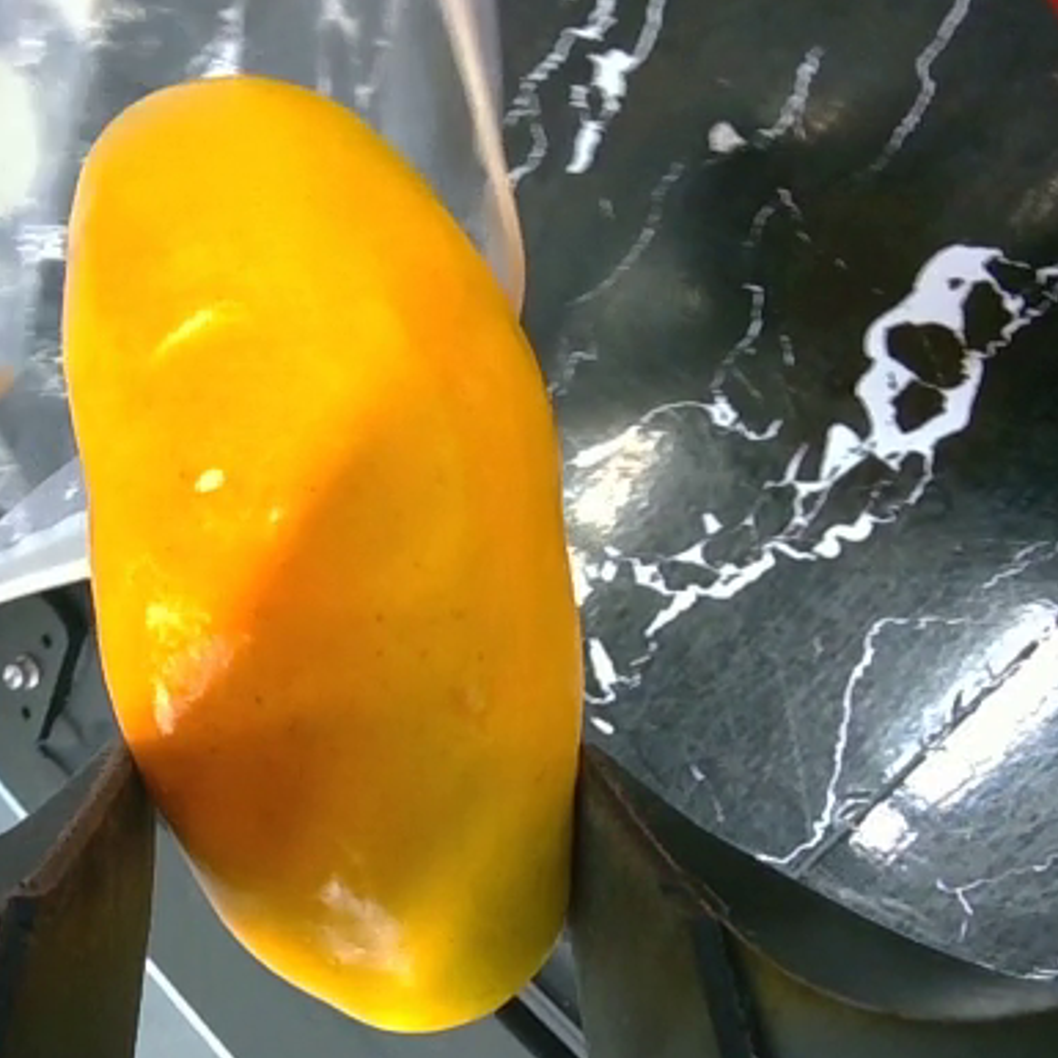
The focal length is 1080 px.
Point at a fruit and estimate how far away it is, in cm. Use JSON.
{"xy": [339, 625], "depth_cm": 11.2}
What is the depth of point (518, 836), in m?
0.124
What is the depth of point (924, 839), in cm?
23.9
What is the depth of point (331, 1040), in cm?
37.9
